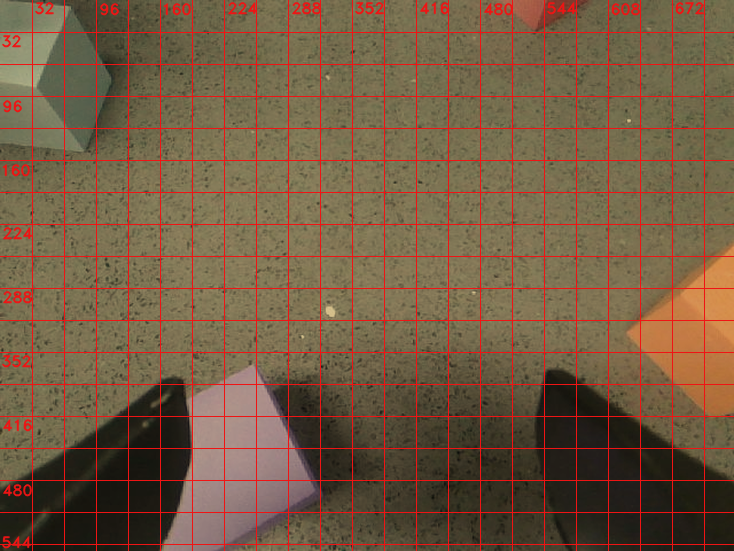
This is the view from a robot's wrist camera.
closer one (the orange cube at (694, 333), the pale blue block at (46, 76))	the orange cube
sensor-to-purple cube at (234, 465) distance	23.1 cm
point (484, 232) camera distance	34.3 cm
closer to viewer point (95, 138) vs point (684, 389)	point (684, 389)
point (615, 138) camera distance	37.2 cm
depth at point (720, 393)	28.1 cm
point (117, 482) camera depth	8.4 cm
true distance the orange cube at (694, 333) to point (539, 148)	15.1 cm
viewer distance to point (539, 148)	36.8 cm
